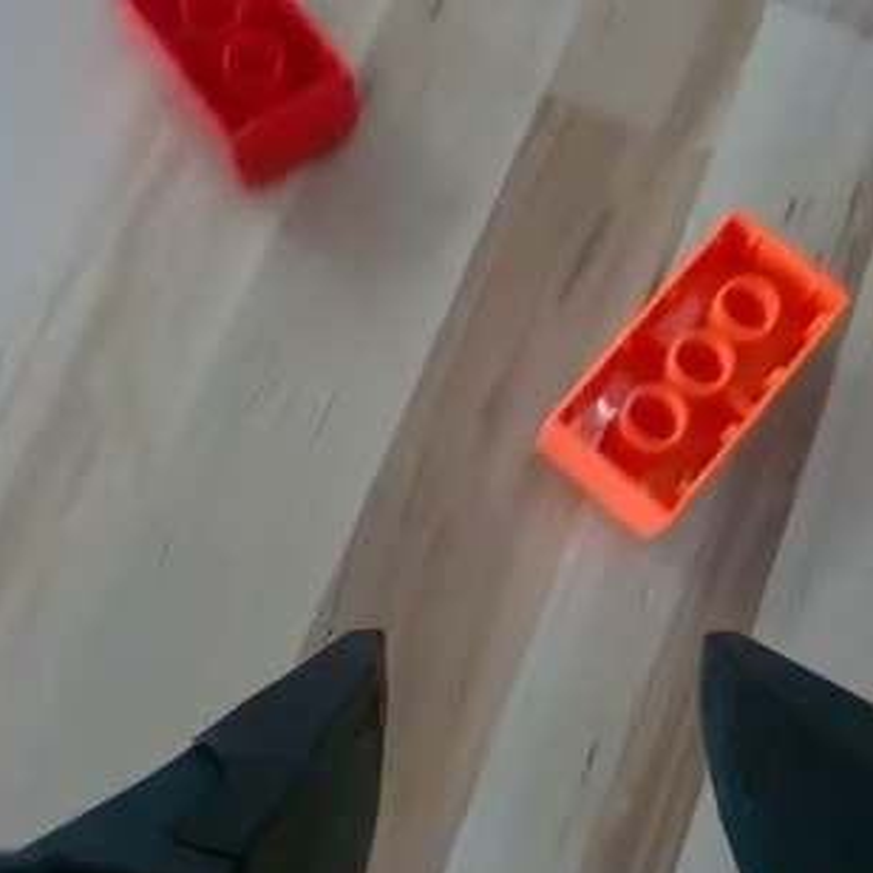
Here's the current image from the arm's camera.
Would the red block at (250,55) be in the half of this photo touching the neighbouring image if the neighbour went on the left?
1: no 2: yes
2
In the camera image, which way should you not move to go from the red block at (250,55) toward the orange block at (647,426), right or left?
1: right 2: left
2
